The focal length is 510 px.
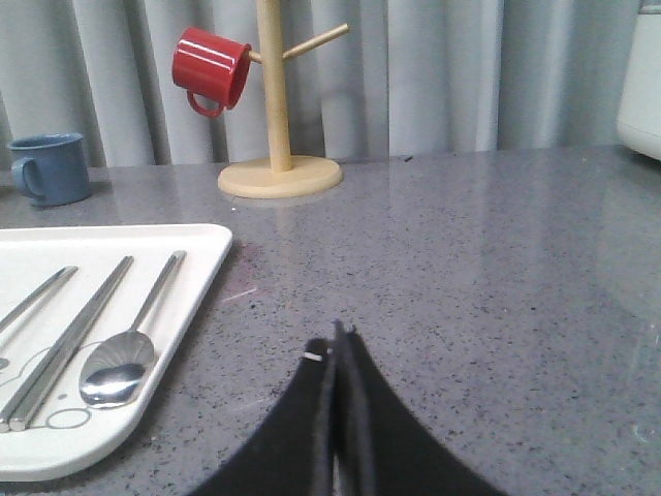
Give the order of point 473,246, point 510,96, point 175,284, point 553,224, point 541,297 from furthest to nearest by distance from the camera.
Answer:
1. point 510,96
2. point 553,224
3. point 473,246
4. point 175,284
5. point 541,297

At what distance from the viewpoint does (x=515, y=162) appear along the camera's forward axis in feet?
2.083

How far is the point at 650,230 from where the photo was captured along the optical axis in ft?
1.378

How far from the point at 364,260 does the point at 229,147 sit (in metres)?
0.366

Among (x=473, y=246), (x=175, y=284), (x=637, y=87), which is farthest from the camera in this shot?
(x=637, y=87)

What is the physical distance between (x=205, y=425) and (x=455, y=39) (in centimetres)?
56.7

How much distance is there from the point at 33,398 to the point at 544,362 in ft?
0.859

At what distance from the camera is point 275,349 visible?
0.290m

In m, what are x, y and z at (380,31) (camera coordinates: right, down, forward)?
(0.066, -0.254, 0.637)

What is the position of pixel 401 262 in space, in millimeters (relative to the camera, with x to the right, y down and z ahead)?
(56, 20, 387)

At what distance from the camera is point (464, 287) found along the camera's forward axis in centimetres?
34.6

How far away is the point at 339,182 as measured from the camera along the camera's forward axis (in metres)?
0.593

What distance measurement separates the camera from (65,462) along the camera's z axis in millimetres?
203

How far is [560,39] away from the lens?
24.64 inches

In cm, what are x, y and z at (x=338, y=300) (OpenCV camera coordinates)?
(0.7, 4.3, 33.8)

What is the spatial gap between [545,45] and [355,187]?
30.6 cm

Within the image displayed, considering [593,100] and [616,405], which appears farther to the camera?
[593,100]

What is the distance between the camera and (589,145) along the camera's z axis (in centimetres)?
69.5

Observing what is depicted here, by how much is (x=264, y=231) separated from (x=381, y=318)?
0.589ft

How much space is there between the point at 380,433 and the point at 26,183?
0.578 meters

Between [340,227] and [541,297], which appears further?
[340,227]

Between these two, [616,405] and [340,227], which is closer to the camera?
[616,405]

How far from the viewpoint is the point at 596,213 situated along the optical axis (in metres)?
0.463
